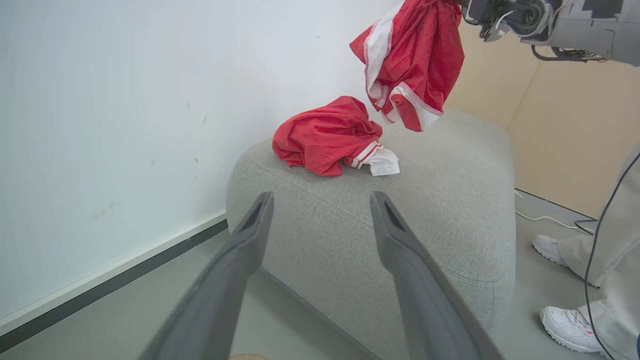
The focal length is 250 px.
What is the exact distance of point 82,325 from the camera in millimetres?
450

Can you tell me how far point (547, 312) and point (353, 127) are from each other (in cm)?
72.8

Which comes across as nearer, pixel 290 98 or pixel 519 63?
pixel 290 98

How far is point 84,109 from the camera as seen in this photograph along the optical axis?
370 millimetres

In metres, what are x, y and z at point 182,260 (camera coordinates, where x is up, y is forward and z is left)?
(-0.182, 0.622, 0.360)

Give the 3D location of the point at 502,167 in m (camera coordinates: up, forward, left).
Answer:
(0.059, 0.601, -0.460)

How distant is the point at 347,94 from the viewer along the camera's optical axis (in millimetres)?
1004

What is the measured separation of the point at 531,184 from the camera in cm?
127.0

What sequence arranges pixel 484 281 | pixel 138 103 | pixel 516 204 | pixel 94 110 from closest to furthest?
pixel 484 281 < pixel 94 110 < pixel 138 103 < pixel 516 204

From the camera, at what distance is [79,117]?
14.54 inches

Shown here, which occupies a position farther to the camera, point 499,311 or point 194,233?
point 194,233

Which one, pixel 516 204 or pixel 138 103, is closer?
pixel 138 103

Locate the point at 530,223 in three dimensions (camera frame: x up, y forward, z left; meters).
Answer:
(-0.154, 1.089, -0.976)

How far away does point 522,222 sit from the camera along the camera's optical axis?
42.50 inches

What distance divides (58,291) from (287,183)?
490mm

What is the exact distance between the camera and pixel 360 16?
0.84 meters

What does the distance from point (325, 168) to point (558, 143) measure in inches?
54.62

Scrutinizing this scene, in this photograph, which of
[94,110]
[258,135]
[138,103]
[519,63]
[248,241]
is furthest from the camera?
[519,63]

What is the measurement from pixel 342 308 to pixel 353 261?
106mm

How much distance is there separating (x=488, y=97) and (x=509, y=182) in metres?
0.85

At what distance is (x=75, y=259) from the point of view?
440 millimetres

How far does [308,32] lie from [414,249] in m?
0.78

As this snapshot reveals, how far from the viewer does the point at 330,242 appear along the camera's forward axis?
1.315ft
